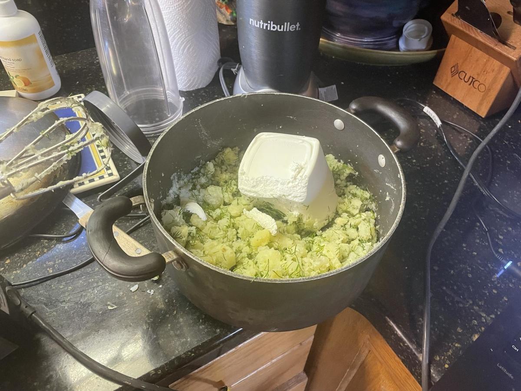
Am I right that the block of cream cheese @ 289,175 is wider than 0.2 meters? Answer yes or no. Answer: No.
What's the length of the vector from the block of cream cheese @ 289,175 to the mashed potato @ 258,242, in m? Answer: ~0.086 meters.
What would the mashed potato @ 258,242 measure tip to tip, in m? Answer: ~0.245 meters.
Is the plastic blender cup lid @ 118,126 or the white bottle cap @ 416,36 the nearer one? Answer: The plastic blender cup lid.
